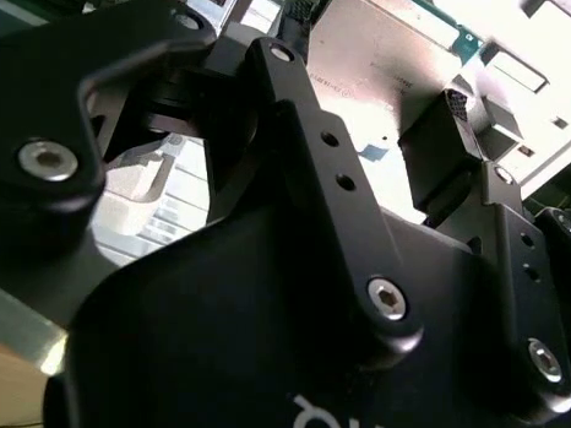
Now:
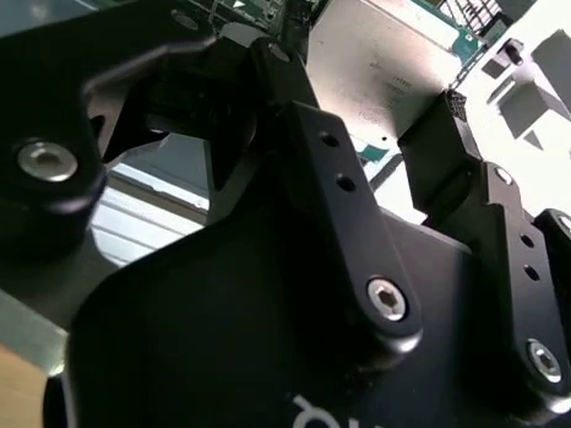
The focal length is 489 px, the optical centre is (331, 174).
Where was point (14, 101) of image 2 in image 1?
on the gripper
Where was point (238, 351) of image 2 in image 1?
on the gripper
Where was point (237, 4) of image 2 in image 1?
out of view
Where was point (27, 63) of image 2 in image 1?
on the gripper
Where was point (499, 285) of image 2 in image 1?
on the gripper
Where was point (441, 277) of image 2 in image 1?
on the gripper
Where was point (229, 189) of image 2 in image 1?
on the gripper
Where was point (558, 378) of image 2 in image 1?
on the gripper
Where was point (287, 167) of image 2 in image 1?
on the gripper
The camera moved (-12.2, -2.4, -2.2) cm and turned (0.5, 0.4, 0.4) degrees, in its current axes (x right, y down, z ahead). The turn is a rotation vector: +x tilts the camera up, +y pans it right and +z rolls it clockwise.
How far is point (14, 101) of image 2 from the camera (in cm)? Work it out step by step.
Same point in image 1: it moves with the camera, so can't triangulate
Estimated depth ≈ 6.8 cm
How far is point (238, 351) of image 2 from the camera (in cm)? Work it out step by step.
Same point in image 1: it moves with the camera, so can't triangulate
Estimated depth ≈ 6.2 cm
